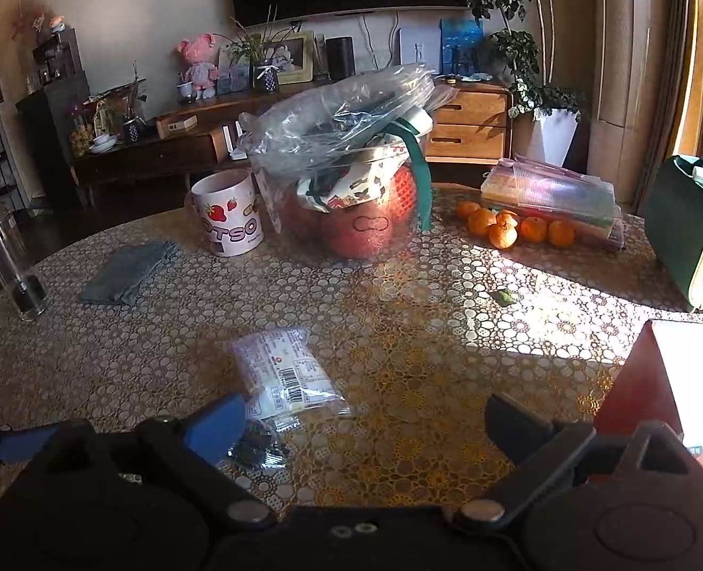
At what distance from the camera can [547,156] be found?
4.945 feet

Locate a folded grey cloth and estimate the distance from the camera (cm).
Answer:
[130, 273], 50.0 cm

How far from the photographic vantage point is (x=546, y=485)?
2.35 inches

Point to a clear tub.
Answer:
(349,195)

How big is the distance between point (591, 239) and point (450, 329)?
250 mm

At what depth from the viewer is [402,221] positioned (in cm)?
47.6

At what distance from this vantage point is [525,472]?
6.5 centimetres

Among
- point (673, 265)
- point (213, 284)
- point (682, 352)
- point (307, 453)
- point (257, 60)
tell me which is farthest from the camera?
point (257, 60)

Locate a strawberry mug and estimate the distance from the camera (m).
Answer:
[229, 214], 0.482 m

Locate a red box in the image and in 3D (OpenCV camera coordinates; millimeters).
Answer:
[696, 367], at (201, 45, 164)

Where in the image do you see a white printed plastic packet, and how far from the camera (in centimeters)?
[286,372], 29.5 centimeters

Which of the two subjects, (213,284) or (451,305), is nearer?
(451,305)

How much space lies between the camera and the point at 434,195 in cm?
59.7

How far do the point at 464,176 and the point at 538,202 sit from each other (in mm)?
1270

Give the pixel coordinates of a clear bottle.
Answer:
(9,260)

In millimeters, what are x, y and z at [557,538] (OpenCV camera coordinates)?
(30, 37, 44)

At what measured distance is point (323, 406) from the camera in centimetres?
29.8

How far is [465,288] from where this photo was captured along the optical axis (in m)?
0.413

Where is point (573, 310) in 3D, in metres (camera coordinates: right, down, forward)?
(0.230, 0.024, 0.366)

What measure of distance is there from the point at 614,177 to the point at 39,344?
1.885 metres

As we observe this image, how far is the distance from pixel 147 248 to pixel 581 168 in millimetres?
1831

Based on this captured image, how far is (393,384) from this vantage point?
0.324m

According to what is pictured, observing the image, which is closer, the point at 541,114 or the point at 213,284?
the point at 213,284
